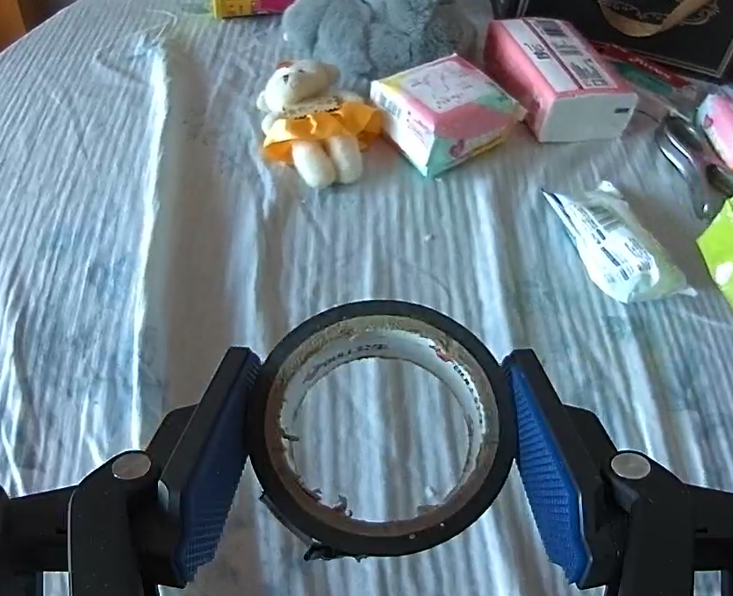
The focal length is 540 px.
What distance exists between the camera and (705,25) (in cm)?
43.0

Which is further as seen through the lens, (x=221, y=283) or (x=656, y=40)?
(x=656, y=40)

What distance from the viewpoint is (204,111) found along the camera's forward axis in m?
0.389

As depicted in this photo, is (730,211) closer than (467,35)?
Yes

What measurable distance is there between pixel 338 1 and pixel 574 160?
23.4 centimetres

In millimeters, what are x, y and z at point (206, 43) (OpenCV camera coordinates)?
(-149, -228, 441)

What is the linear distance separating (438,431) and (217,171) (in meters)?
0.225

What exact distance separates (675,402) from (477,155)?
8.81 inches

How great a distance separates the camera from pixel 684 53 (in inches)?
18.20

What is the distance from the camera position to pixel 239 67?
1.389 feet

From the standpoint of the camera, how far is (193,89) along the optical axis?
0.401 m

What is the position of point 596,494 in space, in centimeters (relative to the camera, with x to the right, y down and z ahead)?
(3.4, 3.1, 7.4)

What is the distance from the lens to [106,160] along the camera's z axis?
0.357 m

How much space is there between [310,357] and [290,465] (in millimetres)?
24

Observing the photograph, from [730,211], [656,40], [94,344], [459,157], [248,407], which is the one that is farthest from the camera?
[656,40]

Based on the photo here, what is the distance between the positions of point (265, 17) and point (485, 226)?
0.311 metres

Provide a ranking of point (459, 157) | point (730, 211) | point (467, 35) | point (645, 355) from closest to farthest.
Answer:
point (730, 211), point (645, 355), point (459, 157), point (467, 35)

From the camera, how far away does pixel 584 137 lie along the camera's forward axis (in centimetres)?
40.2

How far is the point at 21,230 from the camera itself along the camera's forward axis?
31.9 centimetres

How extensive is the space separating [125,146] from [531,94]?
31.1 centimetres

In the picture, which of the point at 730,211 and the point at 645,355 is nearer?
the point at 730,211

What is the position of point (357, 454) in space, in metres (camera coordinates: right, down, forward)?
(-0.005, 0.079, 0.268)

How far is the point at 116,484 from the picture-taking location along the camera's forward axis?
0.075m
